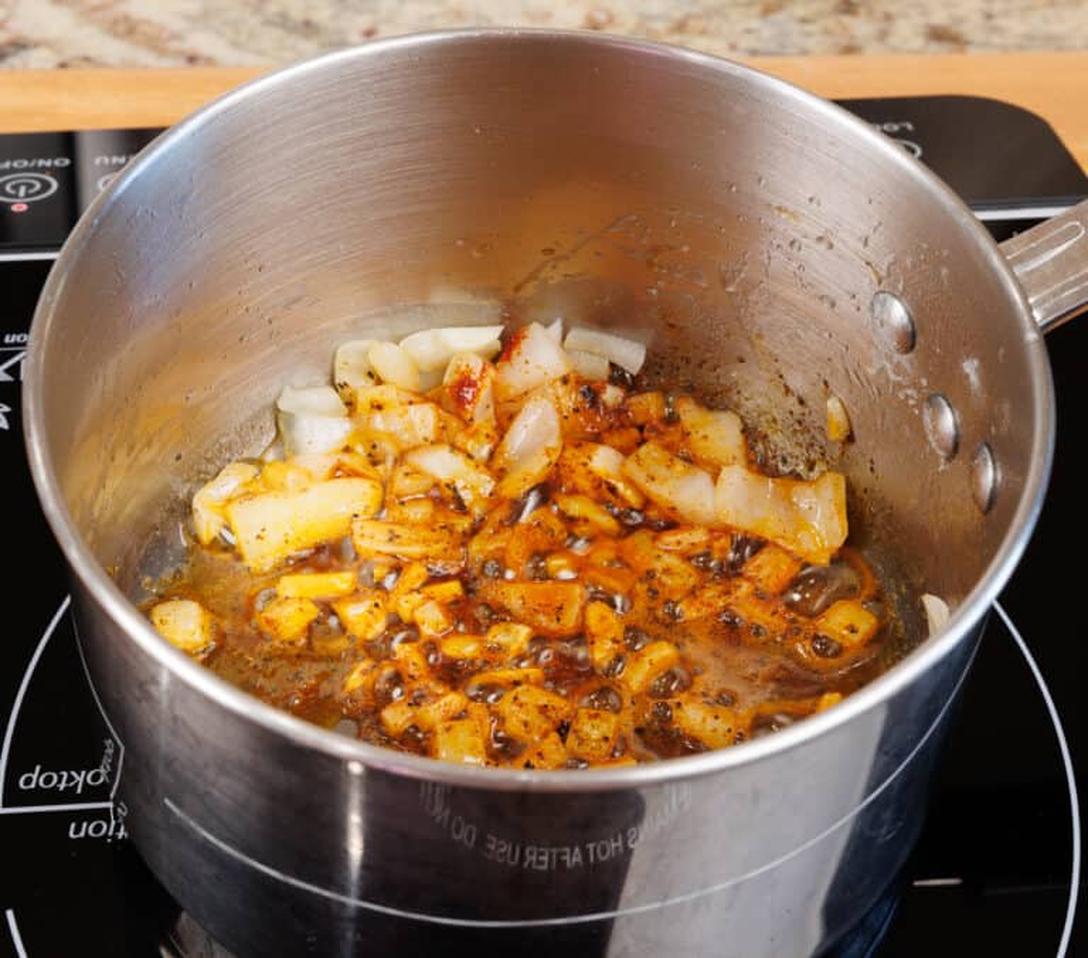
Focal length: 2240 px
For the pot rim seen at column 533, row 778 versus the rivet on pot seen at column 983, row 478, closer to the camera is the pot rim.
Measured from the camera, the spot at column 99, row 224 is 0.40 m away.
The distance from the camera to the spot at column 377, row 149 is 0.46 m.
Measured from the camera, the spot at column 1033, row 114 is 0.55 m away.
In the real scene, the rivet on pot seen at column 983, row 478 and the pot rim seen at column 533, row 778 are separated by 0.14 m, point to point.
